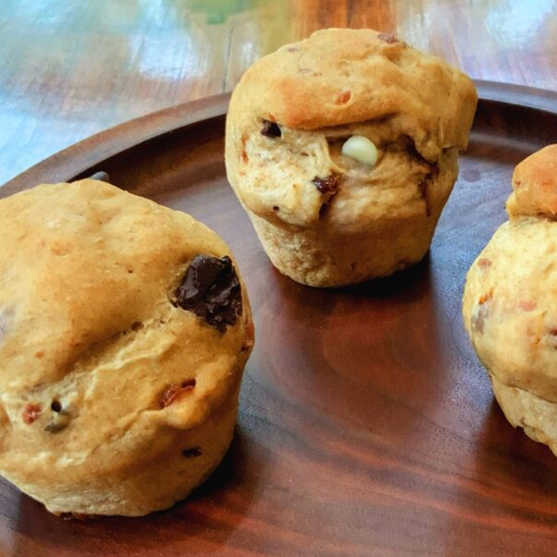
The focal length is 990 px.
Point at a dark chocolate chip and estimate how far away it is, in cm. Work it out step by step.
Pixel: (211, 291)
Opposite edges: (196, 256), (226, 330)
Apparent span = √((226 − 196)² + (330 − 256)²) = 80 px
True span ≈ 1.7 cm
Depth = focal length × true span / apparent span = 990 × 1.7 / 80 = 21.0 cm
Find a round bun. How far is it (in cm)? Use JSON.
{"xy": [85, 346], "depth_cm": 19.4}
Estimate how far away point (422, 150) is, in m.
0.246
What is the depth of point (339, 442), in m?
0.230
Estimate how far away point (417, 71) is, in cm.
25.2
